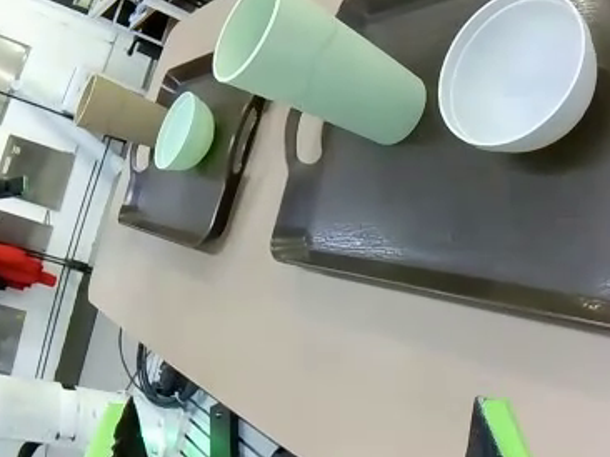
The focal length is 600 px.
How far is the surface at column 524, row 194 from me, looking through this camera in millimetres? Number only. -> 387
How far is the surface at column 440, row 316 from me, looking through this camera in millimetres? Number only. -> 422
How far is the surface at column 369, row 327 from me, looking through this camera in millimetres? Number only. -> 476
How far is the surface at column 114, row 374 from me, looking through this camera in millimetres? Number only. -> 3402
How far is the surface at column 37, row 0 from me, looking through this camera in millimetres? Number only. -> 3607
